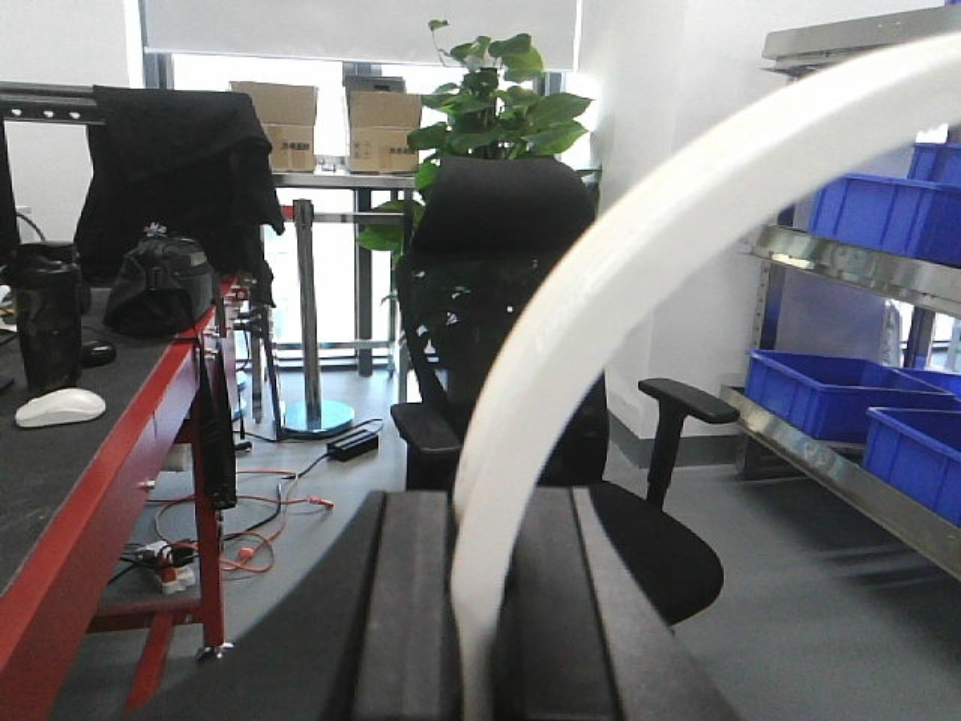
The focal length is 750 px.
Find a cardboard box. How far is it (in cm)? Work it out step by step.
Pixel: (382, 116)
Endpoints: (383, 172), (385, 92)
Apparent span = √((385 − 383)² + (172 − 92)²) = 80 px
Actual span ≈ 26.4 cm
Depth = focal length × actual span / apparent span = 750 × 26.4 / 80 = 247.5 cm
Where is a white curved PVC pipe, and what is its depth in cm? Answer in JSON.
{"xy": [865, 105], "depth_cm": 7.1}
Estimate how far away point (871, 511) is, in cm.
176.6
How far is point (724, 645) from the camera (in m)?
1.71
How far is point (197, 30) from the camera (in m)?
2.79
